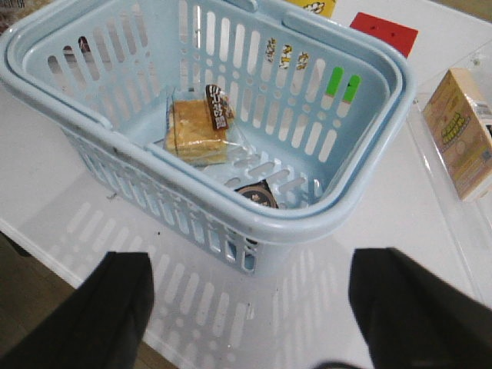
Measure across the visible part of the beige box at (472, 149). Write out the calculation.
Actual span ≈ 15.4 cm
Edges: (443, 80), (489, 188)
Span in pixels = √((489 − 443)² + (188 − 80)²) = 117 px
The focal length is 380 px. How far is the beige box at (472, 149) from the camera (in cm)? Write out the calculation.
Depth = focal length × actual span ÷ span in pixels = 380 × 15.4 ÷ 117 = 50.0 cm
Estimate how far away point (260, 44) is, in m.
0.400
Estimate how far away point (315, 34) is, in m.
0.362
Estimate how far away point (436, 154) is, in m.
0.514
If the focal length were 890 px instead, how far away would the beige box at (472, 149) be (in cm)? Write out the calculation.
Depth = focal length × actual span ÷ span in pixels = 890 × 15.4 ÷ 117 = 117.1 cm
